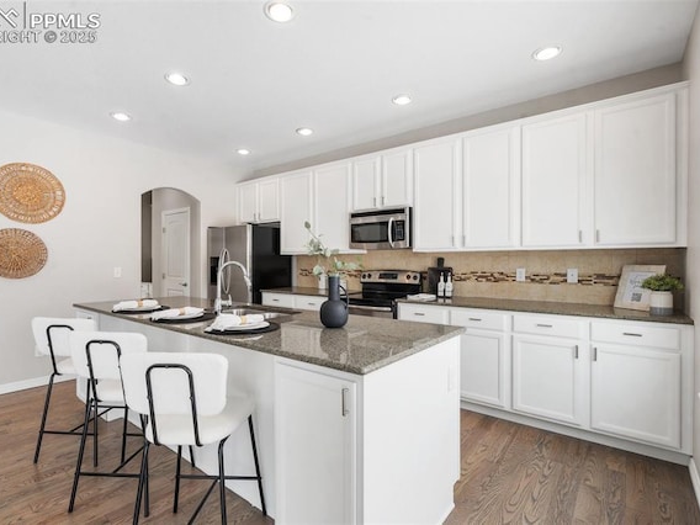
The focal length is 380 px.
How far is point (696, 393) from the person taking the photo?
2.22m

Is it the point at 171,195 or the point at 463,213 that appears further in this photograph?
the point at 171,195

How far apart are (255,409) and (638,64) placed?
342cm

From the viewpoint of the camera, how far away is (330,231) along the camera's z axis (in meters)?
4.39

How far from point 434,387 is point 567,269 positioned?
2.08 metres

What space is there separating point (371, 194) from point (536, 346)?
6.94 feet

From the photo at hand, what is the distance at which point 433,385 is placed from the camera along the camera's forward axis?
177 centimetres

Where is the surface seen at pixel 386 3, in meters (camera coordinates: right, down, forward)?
(0.19, -1.40, 2.08)

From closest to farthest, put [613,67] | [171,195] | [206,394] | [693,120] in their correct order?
[206,394], [693,120], [613,67], [171,195]

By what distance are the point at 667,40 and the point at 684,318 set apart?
1743 mm

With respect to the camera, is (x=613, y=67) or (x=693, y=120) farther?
(x=613, y=67)

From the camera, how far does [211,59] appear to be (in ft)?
8.52

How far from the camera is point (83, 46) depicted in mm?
2424

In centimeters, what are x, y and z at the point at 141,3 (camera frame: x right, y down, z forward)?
(-113, -139, 204)

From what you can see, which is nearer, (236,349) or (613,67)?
(236,349)

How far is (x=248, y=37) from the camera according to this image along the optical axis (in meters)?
2.36

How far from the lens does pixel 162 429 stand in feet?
5.24

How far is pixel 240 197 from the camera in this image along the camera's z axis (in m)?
5.43

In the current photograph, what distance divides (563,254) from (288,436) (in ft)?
9.02

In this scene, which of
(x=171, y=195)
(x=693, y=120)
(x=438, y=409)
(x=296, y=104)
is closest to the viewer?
(x=438, y=409)

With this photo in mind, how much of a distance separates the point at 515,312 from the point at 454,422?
1.26 meters

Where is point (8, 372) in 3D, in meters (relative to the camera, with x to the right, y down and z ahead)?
(-3.25, 1.05, 3.56)

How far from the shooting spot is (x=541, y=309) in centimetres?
281
